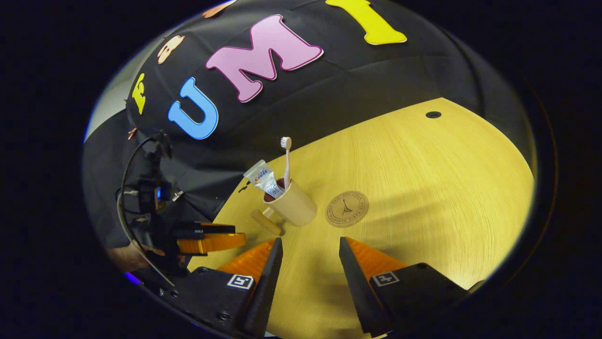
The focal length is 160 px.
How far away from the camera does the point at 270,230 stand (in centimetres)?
28.5

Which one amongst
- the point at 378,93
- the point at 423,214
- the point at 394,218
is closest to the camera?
the point at 423,214

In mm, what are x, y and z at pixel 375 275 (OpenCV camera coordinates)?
(46, 75, 64)

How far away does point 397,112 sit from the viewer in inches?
17.15

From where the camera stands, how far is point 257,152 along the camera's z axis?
711mm

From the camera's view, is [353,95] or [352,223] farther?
[353,95]

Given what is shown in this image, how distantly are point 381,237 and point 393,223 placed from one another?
31mm

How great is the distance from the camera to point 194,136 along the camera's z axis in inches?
24.70

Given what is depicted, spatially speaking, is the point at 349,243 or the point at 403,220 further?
the point at 403,220

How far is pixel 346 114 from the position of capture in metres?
0.516

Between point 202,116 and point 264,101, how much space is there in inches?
12.32

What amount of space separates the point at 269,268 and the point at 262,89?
1.848 ft

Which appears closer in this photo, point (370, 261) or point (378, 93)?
point (370, 261)

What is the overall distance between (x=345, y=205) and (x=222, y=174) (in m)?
0.812

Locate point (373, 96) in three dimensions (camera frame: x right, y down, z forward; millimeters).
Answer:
(251, -293, 437)

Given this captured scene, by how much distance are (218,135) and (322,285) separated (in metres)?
0.736

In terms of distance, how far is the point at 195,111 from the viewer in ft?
1.712

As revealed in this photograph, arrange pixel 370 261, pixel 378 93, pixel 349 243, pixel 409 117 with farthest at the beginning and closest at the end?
pixel 378 93 → pixel 409 117 → pixel 349 243 → pixel 370 261

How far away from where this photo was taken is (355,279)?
7.4 centimetres

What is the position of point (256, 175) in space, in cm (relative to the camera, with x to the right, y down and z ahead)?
(-7.8, 1.2, 25.9)

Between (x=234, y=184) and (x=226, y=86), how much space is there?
2.175 ft

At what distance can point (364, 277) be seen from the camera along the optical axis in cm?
7.0

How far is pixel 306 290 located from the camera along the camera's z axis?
16.6cm
